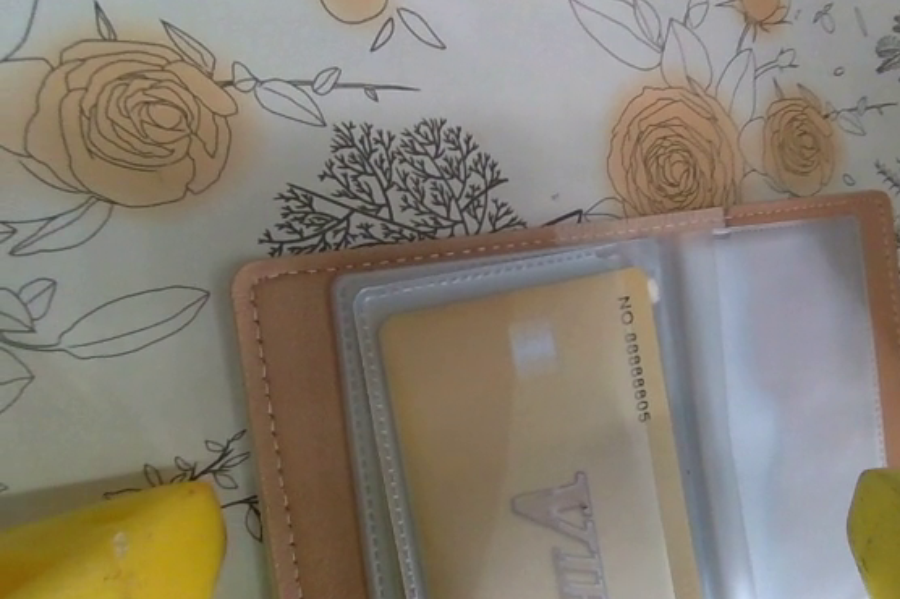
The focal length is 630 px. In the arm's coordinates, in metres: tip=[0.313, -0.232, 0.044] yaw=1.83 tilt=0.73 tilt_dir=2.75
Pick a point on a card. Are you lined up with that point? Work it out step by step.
Card: pixel (530, 408)
Where the gripper would land if lowered straight down: (490, 486)
Gap right in the picture ≈ 0.006 m
Gap up in the picture ≈ 0.013 m
Picture right, in the arm's axes = (cos(yaw), sin(yaw)) = (cos(1.83), sin(1.83)) = (-0.256, 0.967)
Picture up, in the arm's axes = (-sin(yaw), cos(yaw)) = (-0.967, -0.256)
Move = gap right * picture right + gap up * picture up = 0.006 * (-0.256, 0.967) + 0.013 * (-0.967, -0.256) = (-0.014, 0.002) m
Goal = tip + move = (0.313, -0.232) + (-0.014, 0.002) = (0.299, -0.230) m
Distance to move = sqrt((-0.014)^2 + 0.002^2) = 0.014 m
Lined up (within 0.02 m)? 0.014 < 0.02, so yes
